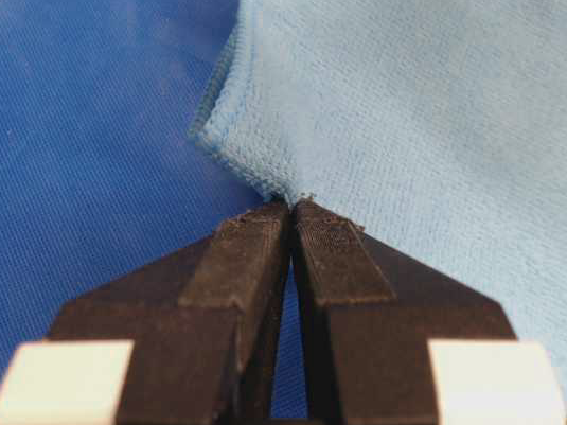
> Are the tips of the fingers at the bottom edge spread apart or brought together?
The fingertips are brought together.
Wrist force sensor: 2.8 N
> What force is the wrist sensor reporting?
2.8 N
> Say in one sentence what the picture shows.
Dark gripper fingers are pinching the edge of a light blue cloth over a dark blue fabric surface.
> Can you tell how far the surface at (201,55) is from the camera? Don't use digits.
Twenty-five centimetres
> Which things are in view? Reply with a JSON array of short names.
["light blue cloth", "dark blue fabric surface", "dark gripper fingers with white parts"]
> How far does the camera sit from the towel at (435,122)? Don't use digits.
Twenty-two centimetres
